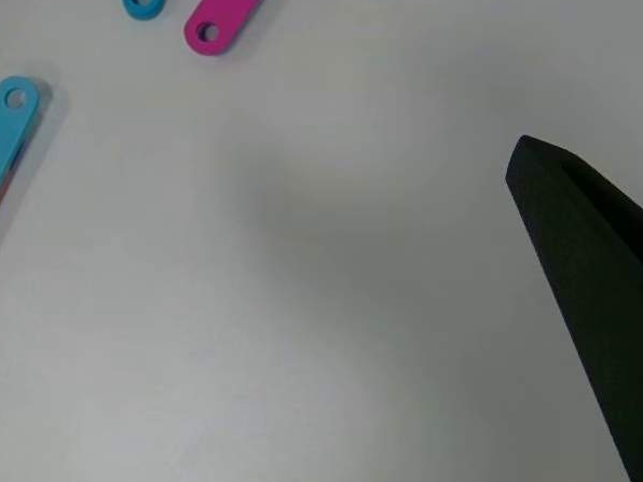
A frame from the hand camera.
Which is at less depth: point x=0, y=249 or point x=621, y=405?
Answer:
point x=621, y=405
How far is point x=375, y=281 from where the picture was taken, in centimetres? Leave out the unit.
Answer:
28.8
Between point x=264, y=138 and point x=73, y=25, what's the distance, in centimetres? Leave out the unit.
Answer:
10.0
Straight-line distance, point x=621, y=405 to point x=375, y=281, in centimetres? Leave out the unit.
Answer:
18.2
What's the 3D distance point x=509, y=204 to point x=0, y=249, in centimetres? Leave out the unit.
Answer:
21.0
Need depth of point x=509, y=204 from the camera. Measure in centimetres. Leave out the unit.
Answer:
29.3
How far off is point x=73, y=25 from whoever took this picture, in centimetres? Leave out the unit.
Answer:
29.3
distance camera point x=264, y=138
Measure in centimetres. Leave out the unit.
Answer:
29.2
